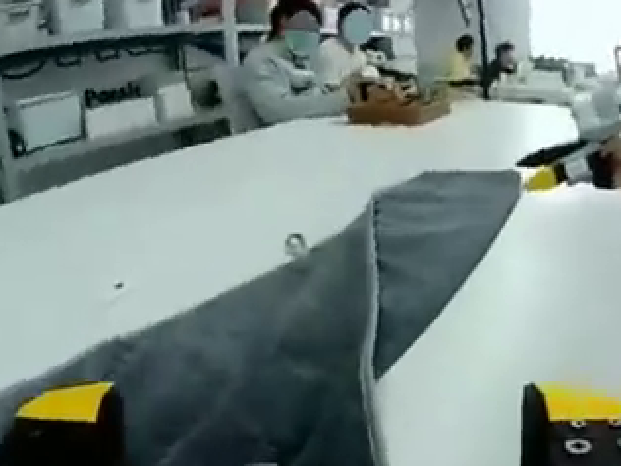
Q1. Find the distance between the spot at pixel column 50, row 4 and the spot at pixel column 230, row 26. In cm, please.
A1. About 114.6 centimeters

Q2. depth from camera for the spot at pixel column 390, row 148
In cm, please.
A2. About 92.3 centimeters

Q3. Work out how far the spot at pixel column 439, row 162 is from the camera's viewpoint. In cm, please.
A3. About 78.7 centimeters

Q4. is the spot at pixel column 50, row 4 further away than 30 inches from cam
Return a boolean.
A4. True

